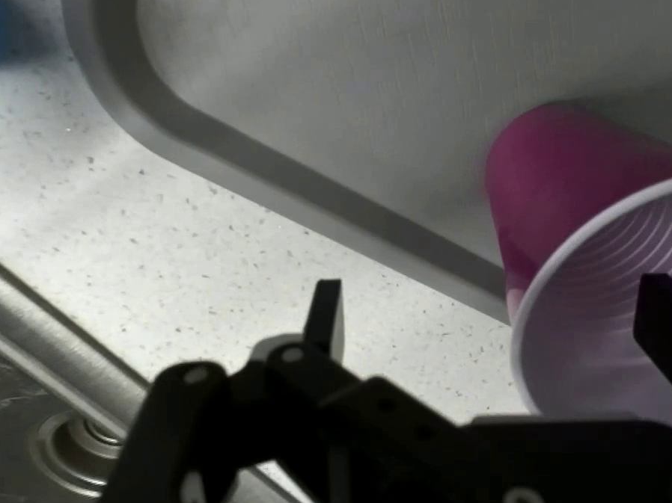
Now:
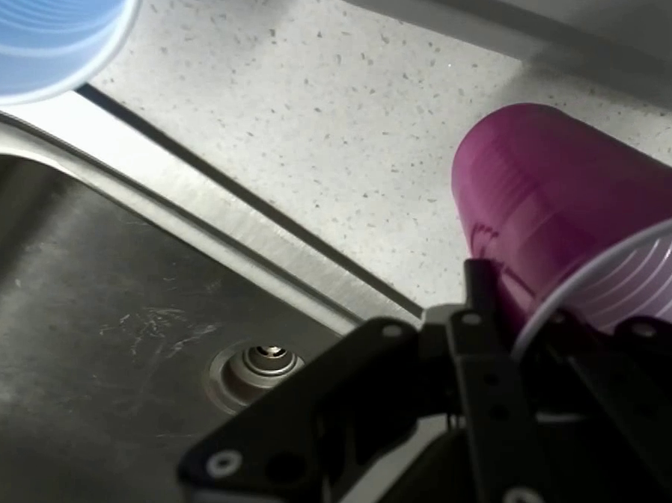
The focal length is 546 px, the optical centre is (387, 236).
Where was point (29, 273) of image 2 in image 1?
out of view
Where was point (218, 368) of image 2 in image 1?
[48, 431]
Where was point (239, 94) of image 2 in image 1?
[47, 209]
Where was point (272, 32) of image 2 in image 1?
[89, 159]
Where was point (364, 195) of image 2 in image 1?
[177, 329]
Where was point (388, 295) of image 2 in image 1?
hidden
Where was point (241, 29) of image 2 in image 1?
[56, 150]
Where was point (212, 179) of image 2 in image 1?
[10, 284]
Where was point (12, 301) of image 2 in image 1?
out of view
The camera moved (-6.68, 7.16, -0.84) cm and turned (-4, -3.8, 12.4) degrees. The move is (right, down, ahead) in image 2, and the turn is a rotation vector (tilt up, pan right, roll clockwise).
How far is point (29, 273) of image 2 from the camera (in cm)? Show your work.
Match in image 1: out of view, so can't triangulate
Depth ≈ 44.9 cm
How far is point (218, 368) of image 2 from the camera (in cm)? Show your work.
Match in image 1: (48, 431)
Lens distortion: small
Corrected for the turn = (48, 431) rotated by (4, 3.8, -12.4) degrees = (146, 443)
Disparity in y = 443 - 368 = 75 px
Pixels from centre = 443 - 236 = 207 px
Depth = (focal length * move down - pixels from centre * move ahead) / disparity = (546 * 7.16 - 207 * (-0.84)) / 75 = (3909.36 - (-173.88)) / 75 = 4083.24 / 75 = 54.4 cm
